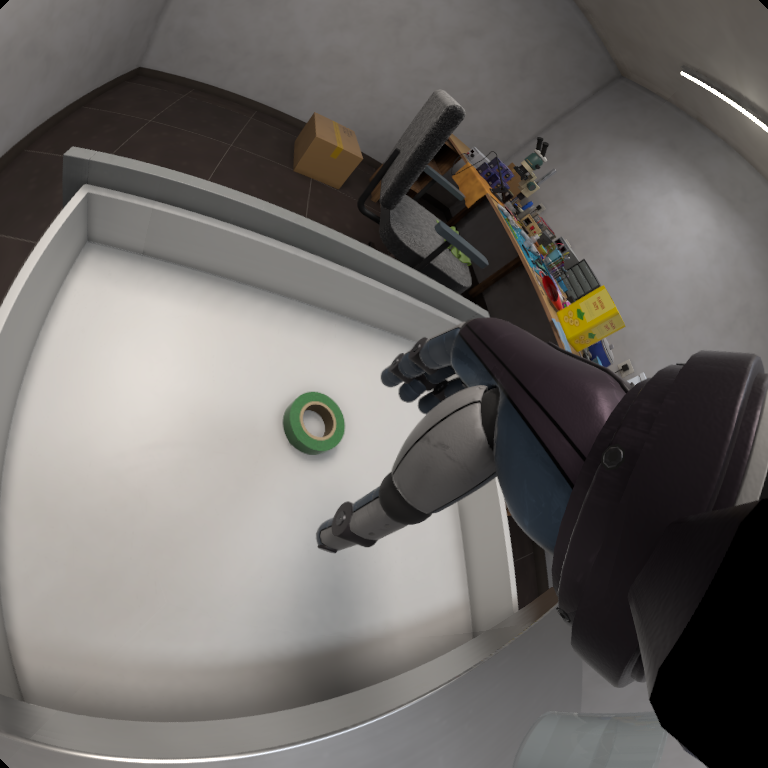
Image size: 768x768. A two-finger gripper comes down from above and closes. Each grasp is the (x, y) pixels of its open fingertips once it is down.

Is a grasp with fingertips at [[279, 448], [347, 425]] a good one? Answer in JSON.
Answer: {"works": true}

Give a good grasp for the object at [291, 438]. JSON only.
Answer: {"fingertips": [[289, 391], [334, 458]]}

